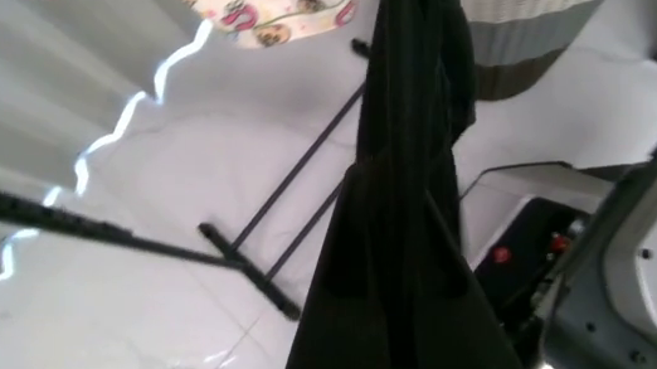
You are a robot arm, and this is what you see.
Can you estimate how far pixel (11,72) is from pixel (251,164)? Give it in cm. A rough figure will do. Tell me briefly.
Close to 64cm.
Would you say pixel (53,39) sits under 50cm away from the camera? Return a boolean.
False
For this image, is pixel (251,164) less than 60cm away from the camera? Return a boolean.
False
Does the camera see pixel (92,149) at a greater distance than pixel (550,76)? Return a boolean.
True
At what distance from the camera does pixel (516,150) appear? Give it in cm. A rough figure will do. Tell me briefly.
Looks like 104cm.
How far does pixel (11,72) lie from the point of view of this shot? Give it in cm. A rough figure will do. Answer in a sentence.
I'd estimate 102cm.
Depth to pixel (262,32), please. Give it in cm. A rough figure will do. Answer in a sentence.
It's 65cm away.
